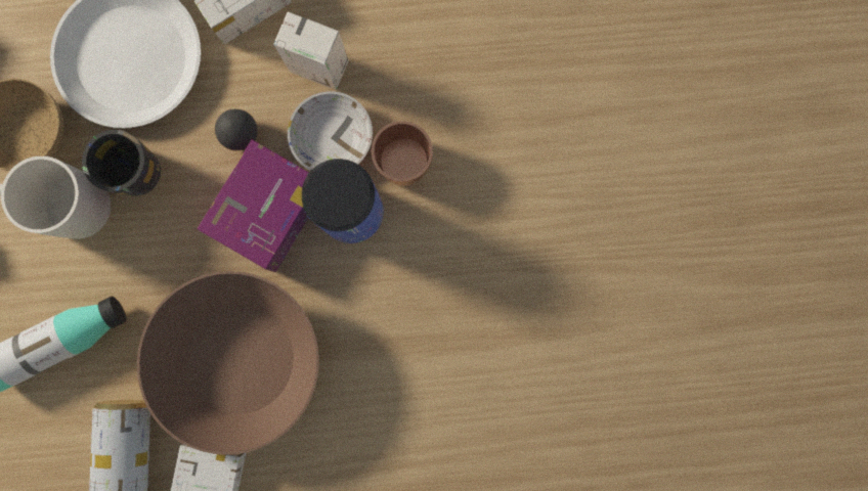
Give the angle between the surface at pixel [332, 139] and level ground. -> around 0°
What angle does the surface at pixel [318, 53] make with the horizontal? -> around 0°
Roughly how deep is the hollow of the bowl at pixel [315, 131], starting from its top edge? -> around 0.020 meters
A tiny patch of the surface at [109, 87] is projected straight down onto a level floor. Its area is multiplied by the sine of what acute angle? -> around 90°
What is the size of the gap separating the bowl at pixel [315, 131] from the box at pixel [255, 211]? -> around 0.004 meters
